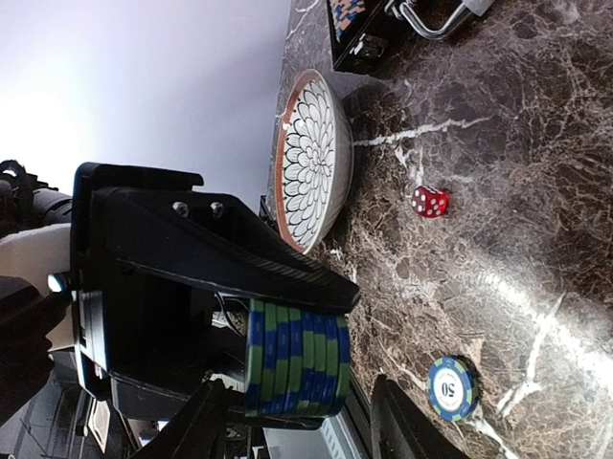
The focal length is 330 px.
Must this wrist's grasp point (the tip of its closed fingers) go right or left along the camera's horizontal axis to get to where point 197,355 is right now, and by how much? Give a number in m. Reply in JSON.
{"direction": "left", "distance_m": 0.042}

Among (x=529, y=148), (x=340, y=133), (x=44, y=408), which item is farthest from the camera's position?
(x=44, y=408)

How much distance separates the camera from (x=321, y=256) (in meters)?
0.384

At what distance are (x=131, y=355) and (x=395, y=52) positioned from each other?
10.53 inches

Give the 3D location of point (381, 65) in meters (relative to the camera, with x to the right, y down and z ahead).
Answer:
(0.072, -0.140, 0.250)

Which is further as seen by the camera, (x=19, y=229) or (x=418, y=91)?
(x=418, y=91)

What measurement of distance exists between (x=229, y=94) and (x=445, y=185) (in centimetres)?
56.0

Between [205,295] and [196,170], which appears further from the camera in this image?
[196,170]

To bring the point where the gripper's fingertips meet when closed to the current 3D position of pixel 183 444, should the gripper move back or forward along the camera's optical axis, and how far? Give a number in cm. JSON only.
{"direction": "back", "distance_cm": 3.5}

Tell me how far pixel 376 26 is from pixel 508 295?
0.201 meters

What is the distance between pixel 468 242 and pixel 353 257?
5.74 inches

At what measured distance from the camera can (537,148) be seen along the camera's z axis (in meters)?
0.120

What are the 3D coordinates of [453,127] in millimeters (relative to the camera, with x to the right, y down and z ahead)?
(93, -62, 176)

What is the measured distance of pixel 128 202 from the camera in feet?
0.296

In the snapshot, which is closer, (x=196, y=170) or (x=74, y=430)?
(x=196, y=170)

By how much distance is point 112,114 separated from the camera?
1.902ft

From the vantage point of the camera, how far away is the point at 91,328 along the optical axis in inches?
3.95

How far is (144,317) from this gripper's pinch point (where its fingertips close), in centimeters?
6.7

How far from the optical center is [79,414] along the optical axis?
3.423 metres

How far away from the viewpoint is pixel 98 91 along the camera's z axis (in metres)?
0.550

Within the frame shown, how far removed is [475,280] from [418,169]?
87 mm

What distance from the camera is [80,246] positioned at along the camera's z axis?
4.01 inches

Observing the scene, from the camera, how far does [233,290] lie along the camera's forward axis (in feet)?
0.292

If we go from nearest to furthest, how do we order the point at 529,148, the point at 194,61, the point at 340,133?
the point at 529,148, the point at 340,133, the point at 194,61

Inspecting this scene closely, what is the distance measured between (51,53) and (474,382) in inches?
32.64

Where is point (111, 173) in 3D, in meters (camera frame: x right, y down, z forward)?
(-0.068, -0.021, 0.106)

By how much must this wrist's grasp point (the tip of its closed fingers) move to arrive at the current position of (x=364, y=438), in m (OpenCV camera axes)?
(0.062, 0.142, 0.166)
